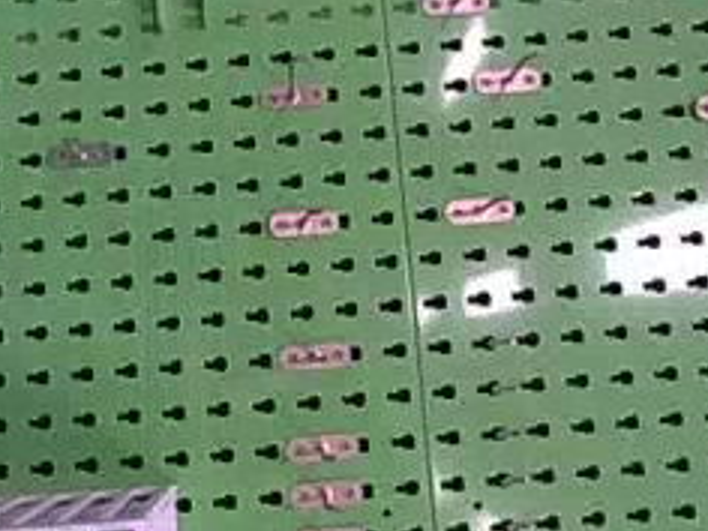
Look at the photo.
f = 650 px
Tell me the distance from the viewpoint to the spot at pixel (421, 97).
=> 30.0 inches
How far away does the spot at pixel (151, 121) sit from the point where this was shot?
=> 28.7 inches
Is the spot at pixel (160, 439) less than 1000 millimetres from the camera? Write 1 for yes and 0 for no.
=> 1
